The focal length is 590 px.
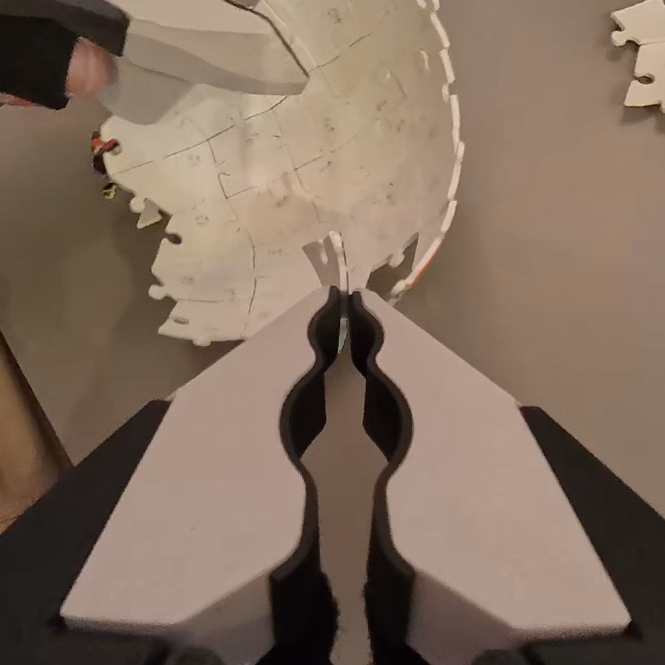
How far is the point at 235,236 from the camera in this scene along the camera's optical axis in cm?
22.2

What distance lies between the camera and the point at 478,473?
82 millimetres

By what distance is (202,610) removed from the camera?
0.210ft

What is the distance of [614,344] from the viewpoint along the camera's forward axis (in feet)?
0.623

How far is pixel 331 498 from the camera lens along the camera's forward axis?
205mm

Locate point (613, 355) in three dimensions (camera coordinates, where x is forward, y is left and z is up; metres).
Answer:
(0.189, -0.090, -0.008)

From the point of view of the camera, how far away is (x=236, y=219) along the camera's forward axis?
224 millimetres

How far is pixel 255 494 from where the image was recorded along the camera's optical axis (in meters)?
0.078

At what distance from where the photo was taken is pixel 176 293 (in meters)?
0.216

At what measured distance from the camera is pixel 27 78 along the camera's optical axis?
0.583ft
